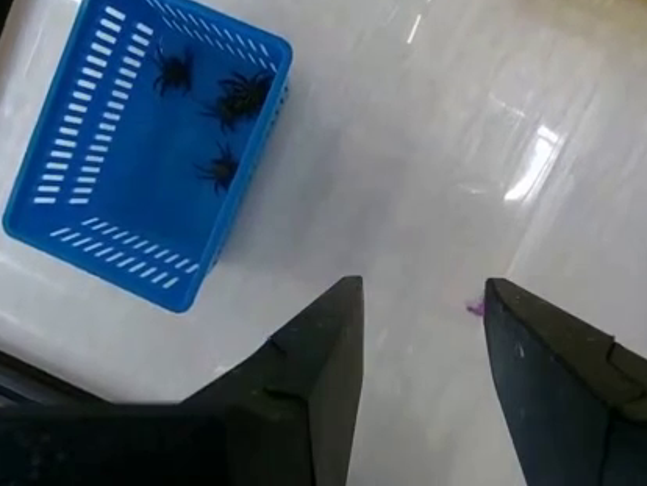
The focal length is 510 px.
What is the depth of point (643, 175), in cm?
29.7
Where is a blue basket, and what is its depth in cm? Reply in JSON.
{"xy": [130, 185], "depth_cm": 31.6}
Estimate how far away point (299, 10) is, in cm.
30.6
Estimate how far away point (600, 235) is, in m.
0.301
